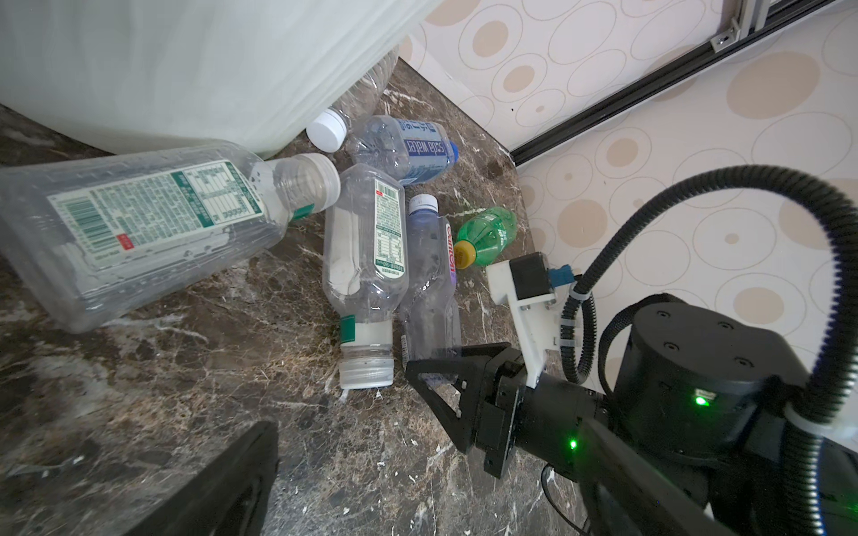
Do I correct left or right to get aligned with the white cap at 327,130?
left
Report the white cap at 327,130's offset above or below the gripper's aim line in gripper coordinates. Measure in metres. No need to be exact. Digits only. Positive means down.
-0.07
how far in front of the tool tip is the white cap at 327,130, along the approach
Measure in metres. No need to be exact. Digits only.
0.22
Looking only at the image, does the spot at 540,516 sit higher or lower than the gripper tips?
lower
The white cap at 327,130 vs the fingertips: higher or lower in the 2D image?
higher
